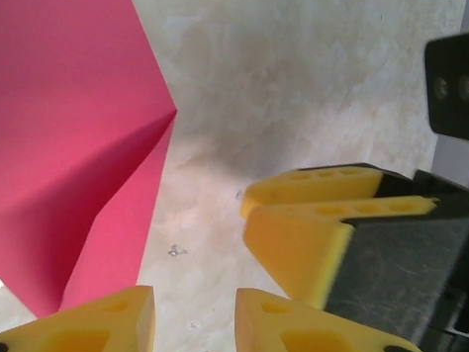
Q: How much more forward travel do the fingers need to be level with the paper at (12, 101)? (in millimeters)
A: Roughly 52mm.
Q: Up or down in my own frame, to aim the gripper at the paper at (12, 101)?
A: Move up.
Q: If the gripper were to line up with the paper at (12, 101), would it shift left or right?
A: My answer: left.
